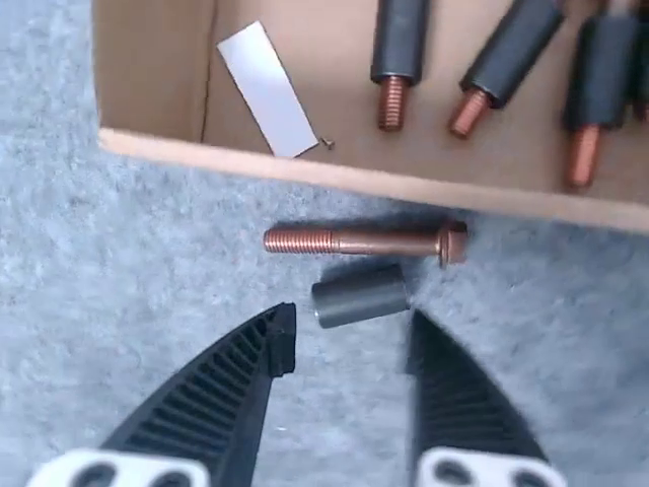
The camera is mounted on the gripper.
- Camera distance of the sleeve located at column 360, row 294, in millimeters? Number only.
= 164
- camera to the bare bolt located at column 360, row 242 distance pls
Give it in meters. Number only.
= 0.168
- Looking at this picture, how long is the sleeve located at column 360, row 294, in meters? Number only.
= 0.034
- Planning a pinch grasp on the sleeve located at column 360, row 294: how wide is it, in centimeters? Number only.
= 1.7
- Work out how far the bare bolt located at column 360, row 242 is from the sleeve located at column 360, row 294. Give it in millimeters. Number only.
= 19
